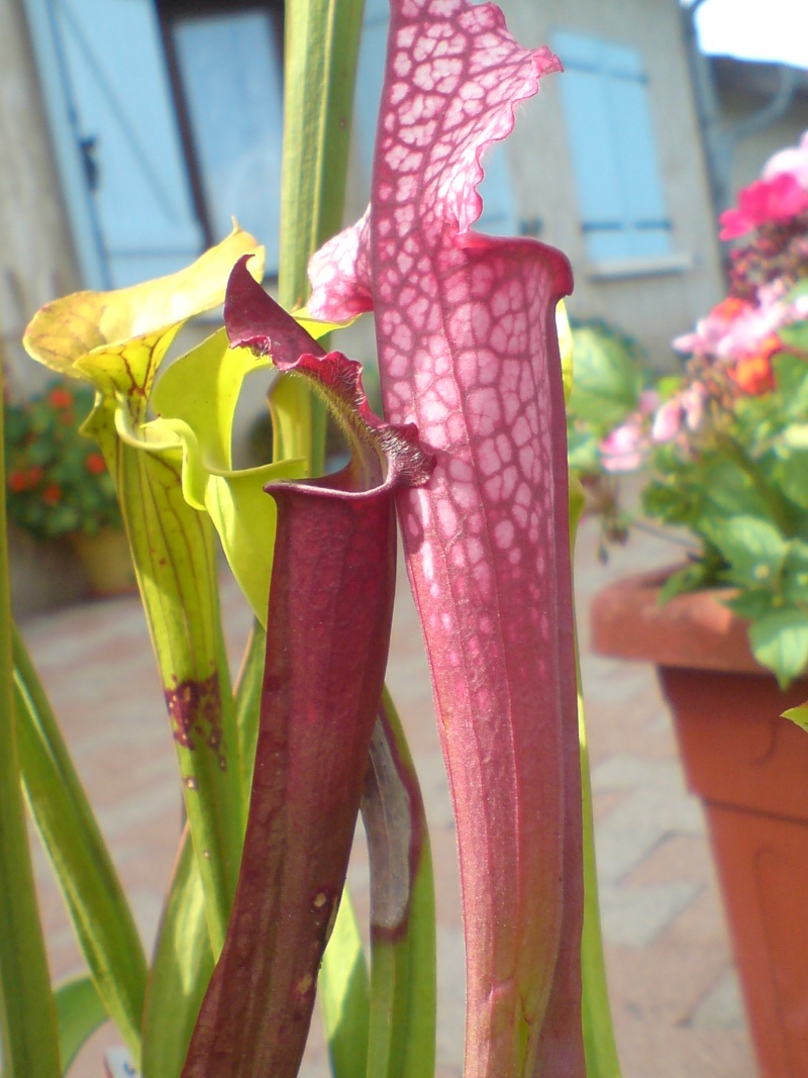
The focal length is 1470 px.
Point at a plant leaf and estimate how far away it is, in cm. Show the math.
Position in the image: (164, 535)
Edge pixels: (126, 293), (218, 946)
Apparent size = √((218 − 126)² + (946 − 293)²) = 659 px
Real size ≈ 21.3 cm
Depth = focal length × real size ÷ apparent size = 1470 × 21.3 ÷ 659 = 47.5 cm
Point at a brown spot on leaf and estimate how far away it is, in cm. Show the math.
Position in the image: (197, 713)
Edge pixels: (188, 678), (222, 769)
Apparent size = √((222 − 188)² + (769 − 678)²) = 97 px
Real size ≈ 3.1 cm
Depth = focal length × real size ÷ apparent size = 1470 × 3.1 ÷ 97 = 47.0 cm
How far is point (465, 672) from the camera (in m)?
0.427
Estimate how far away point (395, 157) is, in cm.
42.8
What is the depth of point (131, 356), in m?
0.466
